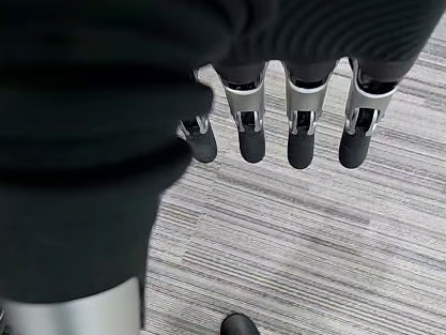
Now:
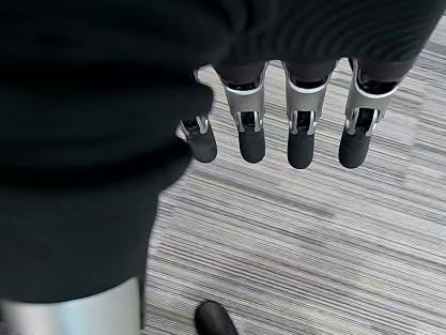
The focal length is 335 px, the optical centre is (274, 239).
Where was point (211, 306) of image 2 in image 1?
[238, 319]
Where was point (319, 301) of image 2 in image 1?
[354, 314]
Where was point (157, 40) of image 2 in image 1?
on the gripper
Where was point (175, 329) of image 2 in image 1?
out of view
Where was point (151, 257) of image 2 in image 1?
[176, 266]
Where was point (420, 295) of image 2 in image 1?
out of view
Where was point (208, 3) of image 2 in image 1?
on the gripper
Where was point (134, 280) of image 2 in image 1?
on the gripper
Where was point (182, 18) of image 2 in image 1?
on the gripper
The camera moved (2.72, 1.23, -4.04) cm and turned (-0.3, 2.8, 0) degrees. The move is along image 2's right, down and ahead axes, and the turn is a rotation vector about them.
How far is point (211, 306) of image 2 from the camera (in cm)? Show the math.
Match in image 1: (238, 319)
Lens distortion: small
Corrected for the turn = (238, 319) rotated by (0.3, -2.8, 0) degrees = (221, 318)
Shift in y = 318 - 306 = 12 px
Pixels from centre = 318 - 239 = 79 px
Depth = (focal length × move down - pixels from centre × move ahead) / shift = (335 × 1.23 - 79 × (-4.04)) / 12 = (412.05 - (-319.16)) / 12 = 731.21 / 12 = 60.9 cm
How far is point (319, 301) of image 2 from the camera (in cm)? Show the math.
Match in image 1: (354, 314)
Lens distortion: small
Corrected for the turn = (354, 314) rotated by (0.3, -2.8, 0) degrees = (337, 311)
Shift in x = 337 - 319 = 18 px
Pixels from centre = 337 - 274 = 63 px
Depth = (focal length × move right - pixels from centre × move ahead) / shift = (335 × 2.72 - 63 × (-4.04)) / 18 = (911.2 - (-254.52)) / 18 = 1165.72 / 18 = 64.8 cm
